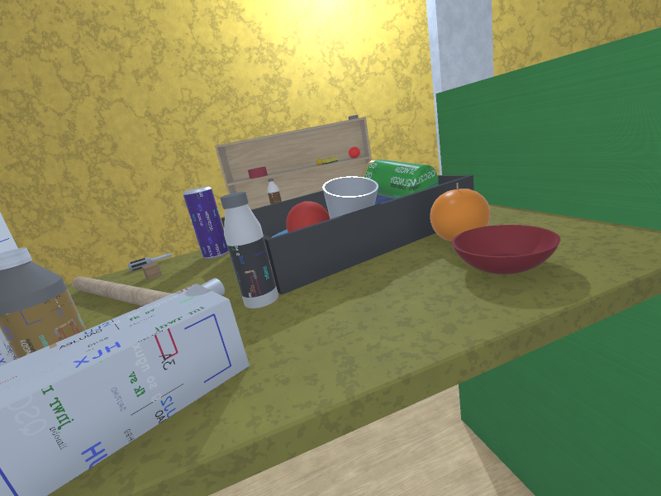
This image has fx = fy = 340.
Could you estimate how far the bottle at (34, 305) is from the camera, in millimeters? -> From the viewpoint of this photo, the bottle at (34, 305) is 332 mm away.
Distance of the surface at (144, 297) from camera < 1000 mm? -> yes
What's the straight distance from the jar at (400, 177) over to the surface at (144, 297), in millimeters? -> The distance from the jar at (400, 177) to the surface at (144, 297) is 445 mm.
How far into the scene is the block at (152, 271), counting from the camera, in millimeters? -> The camera depth at the block at (152, 271) is 601 mm.
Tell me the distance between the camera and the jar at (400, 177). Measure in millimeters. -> The camera depth at the jar at (400, 177) is 596 mm.
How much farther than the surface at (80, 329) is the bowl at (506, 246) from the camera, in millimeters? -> From the camera, the bowl at (506, 246) is more distant than the surface at (80, 329) by 58 mm.
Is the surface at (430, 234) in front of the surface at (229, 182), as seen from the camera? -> yes
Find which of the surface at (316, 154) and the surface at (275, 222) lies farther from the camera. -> Of the pair the surface at (316, 154) and the surface at (275, 222), the one farther out is the surface at (316, 154).
